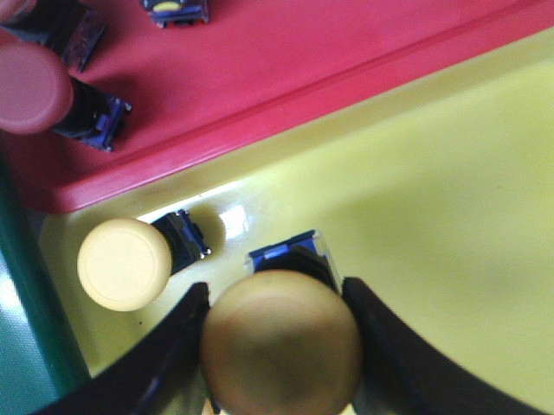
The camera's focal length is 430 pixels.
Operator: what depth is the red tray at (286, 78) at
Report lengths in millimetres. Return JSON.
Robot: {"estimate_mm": 250}
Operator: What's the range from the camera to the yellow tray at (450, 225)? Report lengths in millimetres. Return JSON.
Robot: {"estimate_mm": 248}
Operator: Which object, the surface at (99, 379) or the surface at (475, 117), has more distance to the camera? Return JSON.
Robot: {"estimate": "surface at (475, 117)"}
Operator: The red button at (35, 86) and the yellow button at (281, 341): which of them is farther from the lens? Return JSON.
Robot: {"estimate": "red button"}
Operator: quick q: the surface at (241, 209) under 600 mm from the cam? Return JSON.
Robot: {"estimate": true}
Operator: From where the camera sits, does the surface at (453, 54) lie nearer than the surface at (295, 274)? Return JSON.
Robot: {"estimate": false}
